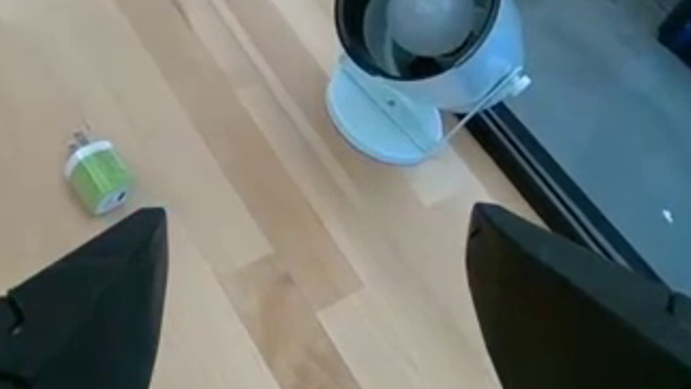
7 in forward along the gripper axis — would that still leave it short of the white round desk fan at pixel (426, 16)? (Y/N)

Y.

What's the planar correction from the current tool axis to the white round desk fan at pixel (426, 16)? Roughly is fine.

The gripper should go 0.10 m right and 0.04 m down.

